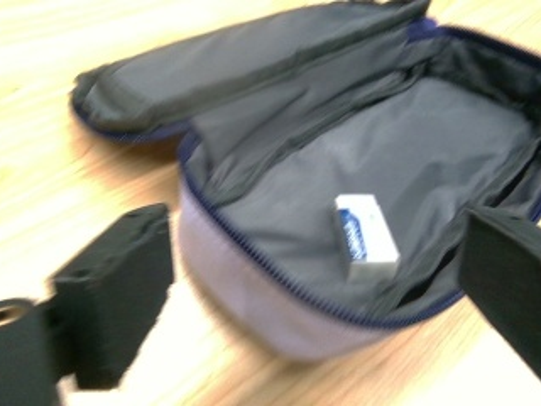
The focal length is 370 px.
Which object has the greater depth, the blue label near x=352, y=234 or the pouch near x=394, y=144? My answer is the pouch.
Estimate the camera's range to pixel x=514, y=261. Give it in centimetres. Its depth is about 7.2 cm.
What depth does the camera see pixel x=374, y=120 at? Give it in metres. Depth: 0.217 m.
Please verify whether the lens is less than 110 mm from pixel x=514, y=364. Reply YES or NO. NO
